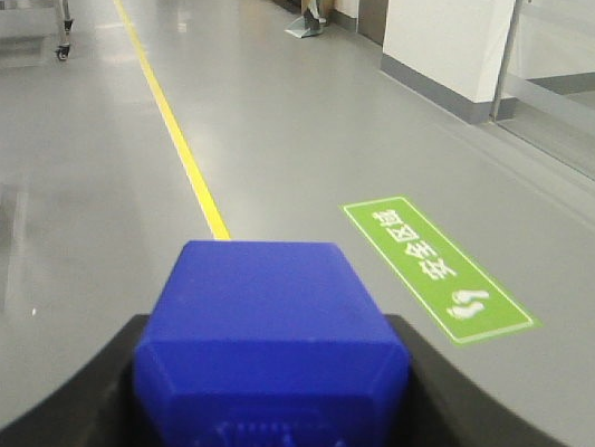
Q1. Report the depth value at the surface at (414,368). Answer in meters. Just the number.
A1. 0.10

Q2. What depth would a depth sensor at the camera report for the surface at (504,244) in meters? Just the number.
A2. 1.90

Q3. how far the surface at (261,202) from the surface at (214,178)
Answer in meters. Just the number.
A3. 0.27

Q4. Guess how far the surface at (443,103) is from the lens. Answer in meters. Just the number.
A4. 2.96

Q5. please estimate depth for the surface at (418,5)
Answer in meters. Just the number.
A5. 3.02

